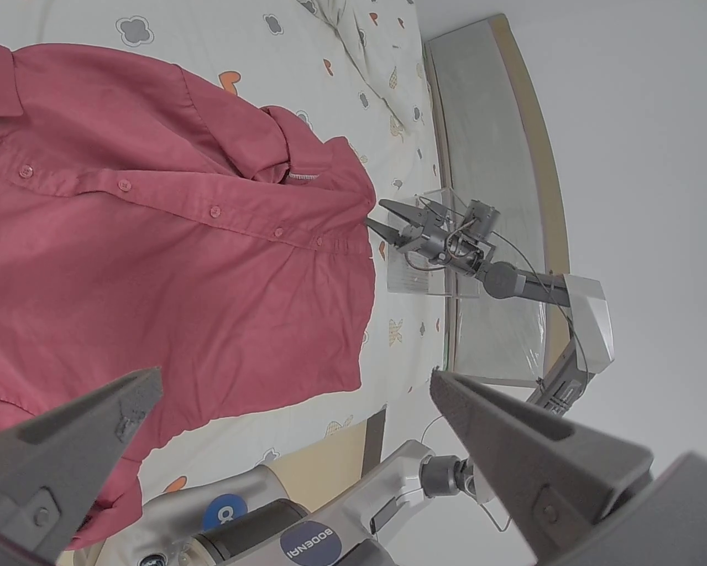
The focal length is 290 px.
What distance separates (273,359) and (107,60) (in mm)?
391

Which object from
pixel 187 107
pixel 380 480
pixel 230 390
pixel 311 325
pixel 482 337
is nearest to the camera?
pixel 187 107

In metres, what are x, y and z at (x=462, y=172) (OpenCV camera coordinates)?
(0.445, -0.418, 1.074)

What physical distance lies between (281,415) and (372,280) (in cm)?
29.2

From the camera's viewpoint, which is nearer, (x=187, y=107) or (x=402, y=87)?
(x=187, y=107)

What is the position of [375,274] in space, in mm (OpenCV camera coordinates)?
(42, -16, 568)

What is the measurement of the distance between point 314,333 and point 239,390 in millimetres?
148

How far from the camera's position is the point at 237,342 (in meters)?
0.318

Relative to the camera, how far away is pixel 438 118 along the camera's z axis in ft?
3.621

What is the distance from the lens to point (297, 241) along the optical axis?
397 mm

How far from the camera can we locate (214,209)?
0.842 feet

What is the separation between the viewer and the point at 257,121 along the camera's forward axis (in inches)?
10.93

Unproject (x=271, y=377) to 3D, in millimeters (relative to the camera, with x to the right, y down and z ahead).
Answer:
(-102, 124, 359)

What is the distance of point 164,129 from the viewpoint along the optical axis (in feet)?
0.678

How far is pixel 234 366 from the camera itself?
12.33 inches

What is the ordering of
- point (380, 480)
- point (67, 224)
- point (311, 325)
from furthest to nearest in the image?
1. point (380, 480)
2. point (311, 325)
3. point (67, 224)

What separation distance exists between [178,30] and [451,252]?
20.93 inches

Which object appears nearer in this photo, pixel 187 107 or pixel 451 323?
pixel 187 107

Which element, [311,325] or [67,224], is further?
[311,325]

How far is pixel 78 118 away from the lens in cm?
14.5

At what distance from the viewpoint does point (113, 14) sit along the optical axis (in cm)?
15.1

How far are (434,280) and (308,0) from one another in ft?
2.137

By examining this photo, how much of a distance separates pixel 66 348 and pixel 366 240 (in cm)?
49.8
